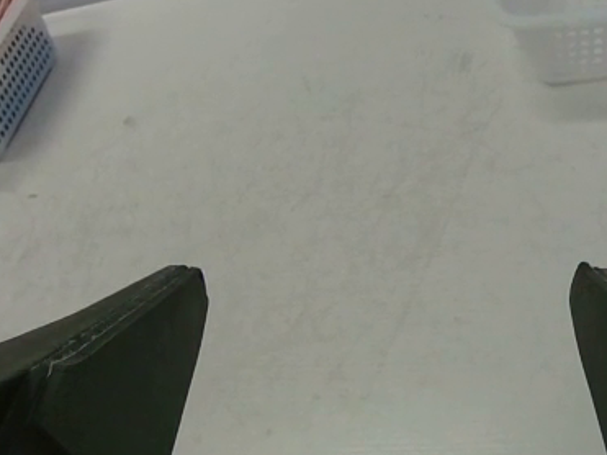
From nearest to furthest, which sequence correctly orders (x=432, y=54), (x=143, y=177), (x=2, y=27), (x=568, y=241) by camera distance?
(x=568, y=241) < (x=432, y=54) < (x=143, y=177) < (x=2, y=27)

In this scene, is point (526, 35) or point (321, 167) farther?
point (321, 167)

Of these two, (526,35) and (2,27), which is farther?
(2,27)

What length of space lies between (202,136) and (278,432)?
33.2cm

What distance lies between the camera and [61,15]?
95.0 cm

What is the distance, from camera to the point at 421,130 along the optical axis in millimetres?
575

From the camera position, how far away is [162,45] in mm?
810

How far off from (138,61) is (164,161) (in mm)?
195

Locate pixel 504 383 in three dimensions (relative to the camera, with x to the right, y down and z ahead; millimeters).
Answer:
(134, 104, 422)

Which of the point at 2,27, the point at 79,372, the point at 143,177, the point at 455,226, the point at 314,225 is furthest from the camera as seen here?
the point at 2,27

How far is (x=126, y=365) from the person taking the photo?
0.373 ft

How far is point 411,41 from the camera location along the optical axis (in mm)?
646

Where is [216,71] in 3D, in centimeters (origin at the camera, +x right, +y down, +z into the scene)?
(-9.7, -17.7, 73.8)

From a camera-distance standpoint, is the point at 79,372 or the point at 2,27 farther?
the point at 2,27

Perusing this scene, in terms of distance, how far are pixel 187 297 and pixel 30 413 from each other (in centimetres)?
6.0

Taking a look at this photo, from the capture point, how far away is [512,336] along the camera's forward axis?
43.7 centimetres

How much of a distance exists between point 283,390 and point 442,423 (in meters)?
0.121

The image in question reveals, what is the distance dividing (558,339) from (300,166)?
28.6 cm

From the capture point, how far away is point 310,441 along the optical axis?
45.5 cm

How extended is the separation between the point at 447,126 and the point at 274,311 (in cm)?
22.1

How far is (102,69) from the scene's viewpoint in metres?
0.826

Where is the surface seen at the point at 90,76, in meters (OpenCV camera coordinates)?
(-0.261, -0.188, 0.825)

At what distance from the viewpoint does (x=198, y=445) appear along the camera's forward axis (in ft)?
1.595
